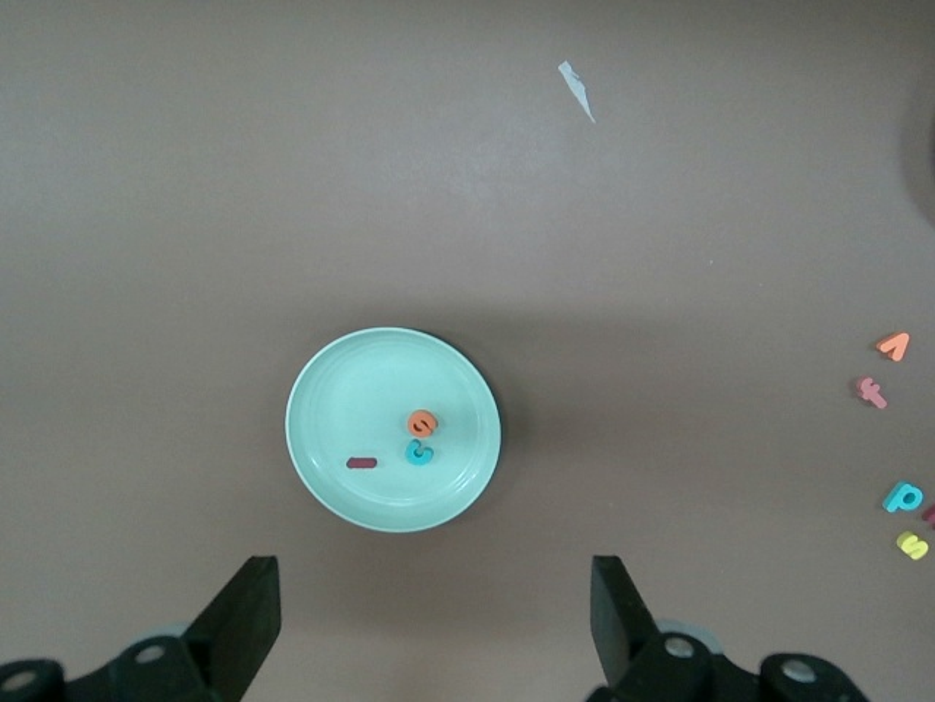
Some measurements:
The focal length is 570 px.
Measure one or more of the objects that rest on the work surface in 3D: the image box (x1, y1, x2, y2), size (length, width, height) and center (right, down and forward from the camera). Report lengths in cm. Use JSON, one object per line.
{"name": "turquoise plate", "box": [286, 328, 501, 532], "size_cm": [19.3, 18.8, 2.2], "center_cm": [-6.9, 7.4, 52.9]}

